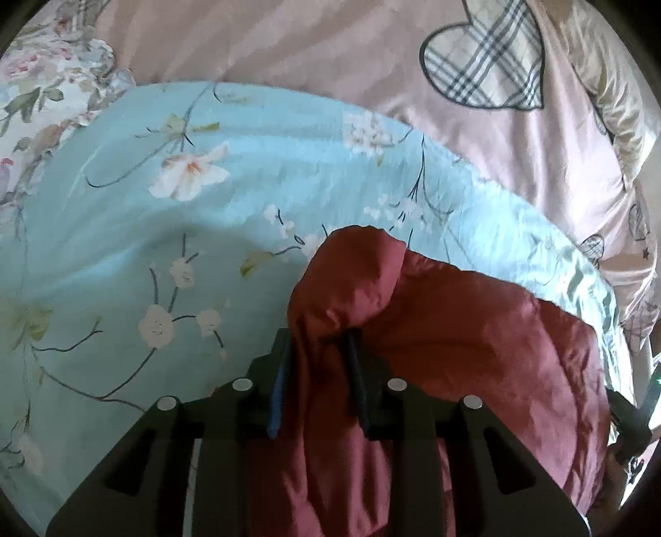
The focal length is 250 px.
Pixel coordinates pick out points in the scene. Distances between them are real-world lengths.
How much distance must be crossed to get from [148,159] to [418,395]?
26.1cm

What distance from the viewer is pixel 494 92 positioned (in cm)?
19.5

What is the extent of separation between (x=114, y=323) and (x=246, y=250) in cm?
11.4

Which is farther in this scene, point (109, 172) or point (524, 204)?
point (524, 204)

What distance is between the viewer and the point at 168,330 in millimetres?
145

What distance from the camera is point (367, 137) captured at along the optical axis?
0.241 m

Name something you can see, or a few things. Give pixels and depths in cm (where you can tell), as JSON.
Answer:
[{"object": "dark red padded garment", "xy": [475, 351]}, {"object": "light blue floral bedsheet", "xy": [174, 231], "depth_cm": 17.3}]

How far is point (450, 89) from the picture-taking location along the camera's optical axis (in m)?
0.207

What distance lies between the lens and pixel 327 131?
0.232 m

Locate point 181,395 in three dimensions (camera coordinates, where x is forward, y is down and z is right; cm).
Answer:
(12.9, 7.8, -8.5)

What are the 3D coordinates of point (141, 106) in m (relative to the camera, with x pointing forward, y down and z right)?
(0.199, -0.194, -0.210)

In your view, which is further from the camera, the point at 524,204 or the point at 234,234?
the point at 524,204

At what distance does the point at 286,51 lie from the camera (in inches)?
7.82

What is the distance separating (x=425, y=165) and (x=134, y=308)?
0.309 m

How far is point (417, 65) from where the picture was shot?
0.631ft

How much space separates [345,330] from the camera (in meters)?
0.108

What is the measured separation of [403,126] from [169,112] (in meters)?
0.272

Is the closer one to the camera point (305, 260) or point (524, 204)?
point (305, 260)
